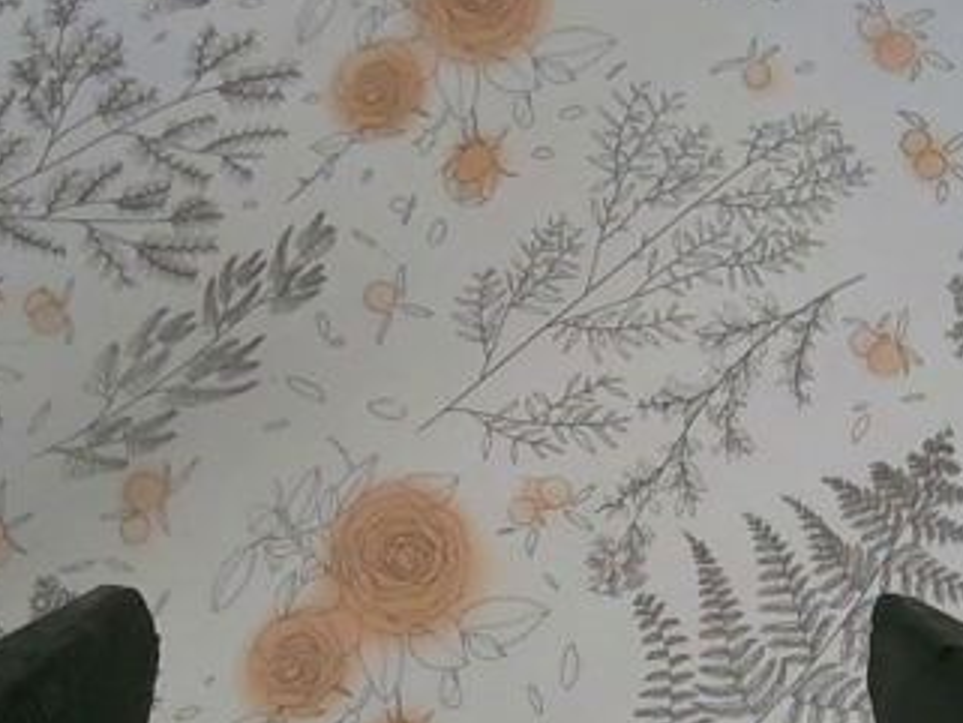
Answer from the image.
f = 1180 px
Q: How far to the side of the end effector does the cloth at [538, 196] lie?
A: 9 millimeters to the right
Q: How far ahead along the tool axis is the cloth at [538, 196] from the TCP?
A: 208 millimeters
